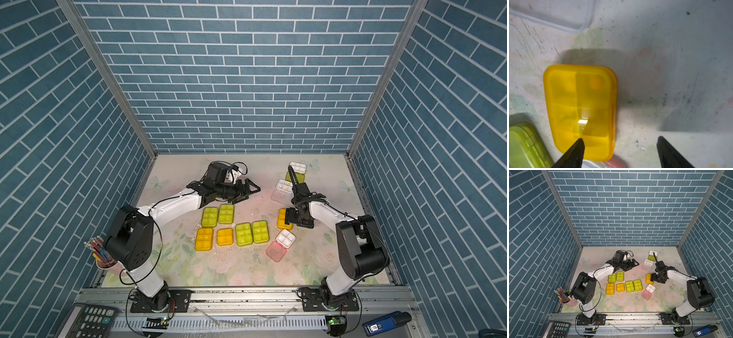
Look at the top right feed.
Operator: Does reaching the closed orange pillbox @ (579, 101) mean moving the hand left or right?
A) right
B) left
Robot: B
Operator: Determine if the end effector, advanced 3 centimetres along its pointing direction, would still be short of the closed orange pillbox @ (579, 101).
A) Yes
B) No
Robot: B
